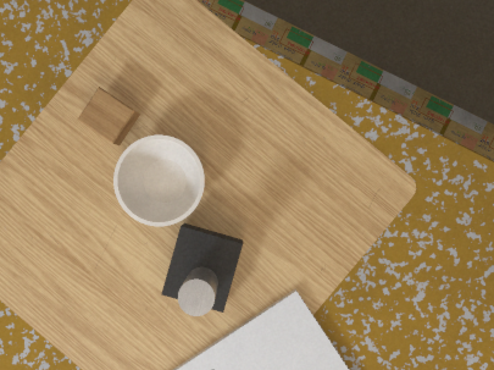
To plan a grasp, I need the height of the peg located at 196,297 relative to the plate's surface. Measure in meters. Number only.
0.064
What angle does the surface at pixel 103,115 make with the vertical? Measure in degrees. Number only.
90
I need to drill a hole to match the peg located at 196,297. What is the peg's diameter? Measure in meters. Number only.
0.031
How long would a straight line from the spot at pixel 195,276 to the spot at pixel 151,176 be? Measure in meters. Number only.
0.131
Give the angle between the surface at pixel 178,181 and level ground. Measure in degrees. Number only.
0
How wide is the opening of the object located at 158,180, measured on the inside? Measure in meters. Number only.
0.078
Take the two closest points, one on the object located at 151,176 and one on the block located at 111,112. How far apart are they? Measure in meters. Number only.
0.017
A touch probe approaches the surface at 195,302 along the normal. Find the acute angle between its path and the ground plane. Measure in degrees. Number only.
90
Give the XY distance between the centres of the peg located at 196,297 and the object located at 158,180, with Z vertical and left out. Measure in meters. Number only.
0.106
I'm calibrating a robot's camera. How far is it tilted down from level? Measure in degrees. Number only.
89
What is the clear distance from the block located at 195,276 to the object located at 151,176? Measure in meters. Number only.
0.005
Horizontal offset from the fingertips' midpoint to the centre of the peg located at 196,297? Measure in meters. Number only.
0.050
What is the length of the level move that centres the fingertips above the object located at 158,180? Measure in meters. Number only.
0.099
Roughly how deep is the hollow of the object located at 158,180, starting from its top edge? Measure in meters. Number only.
0.039
